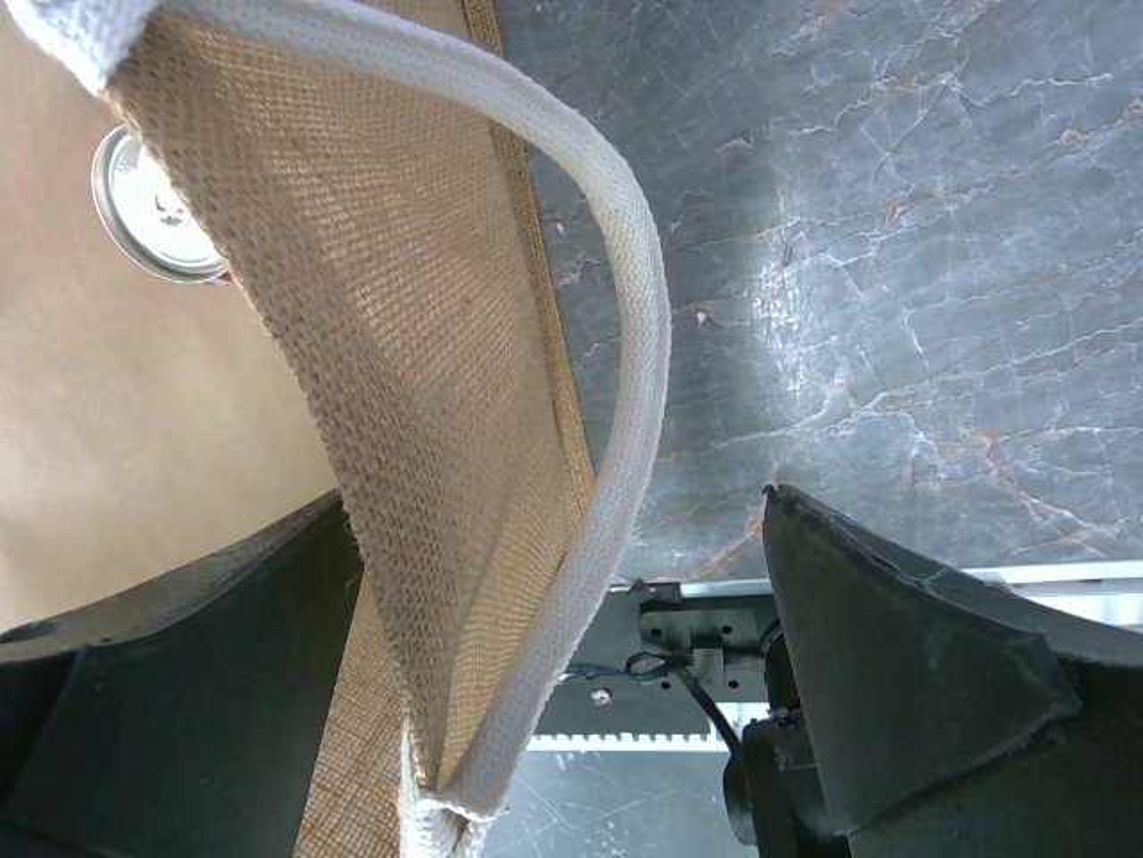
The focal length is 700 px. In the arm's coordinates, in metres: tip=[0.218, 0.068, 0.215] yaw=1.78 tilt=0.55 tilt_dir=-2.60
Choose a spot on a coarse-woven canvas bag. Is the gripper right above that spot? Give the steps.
Coarse-woven canvas bag: at (324, 134)
Going straight down, the gripper lands at: (647, 313)
Gap right in the image ~ -0.043 m
Gap up in the image ~ 0.075 m
Image right, in the arm's axes = (cos(yaw), sin(yaw)) = (cos(1.78), sin(1.78)) = (-0.208, 0.978)
Image up, in the arm's axes = (-sin(yaw), cos(yaw)) = (-0.978, -0.208)
Move = gap right * image right + gap up * image up = -0.043 * (-0.208, 0.978) + 0.075 * (-0.978, -0.208) = (-0.064, -0.058) m
Target = tip + move = (0.218, 0.068) + (-0.064, -0.058) = (0.154, 0.010) m
Distance to move = sqrt((-0.064)**2 + (-0.058)**2) = 0.086 m
Lined up (within 0.02 m)? 0.086 >= 0.02, so no
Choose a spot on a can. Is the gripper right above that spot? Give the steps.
Can: at (145, 215)
Going straight down, the gripper lands at: (647, 313)
Gap right in the image ~ -0.163 m
Gap up in the image ~ 0.053 m
Image right, in the arm's axes = (cos(yaw), sin(yaw)) = (cos(1.78), sin(1.78)) = (-0.208, 0.978)
Image up, in the arm's axes = (-sin(yaw), cos(yaw)) = (-0.978, -0.208)
Move = gap right * image right + gap up * image up = -0.163 * (-0.208, 0.978) + 0.053 * (-0.978, -0.208) = (-0.018, -0.170) m
Target = tip + move = (0.218, 0.068) + (-0.018, -0.170) = (0.200, -0.102) m
Distance to move = sqrt((-0.018)**2 + (-0.170)**2) = 0.171 m
Lined up (within 0.02 m)? 0.171 >= 0.02, so no
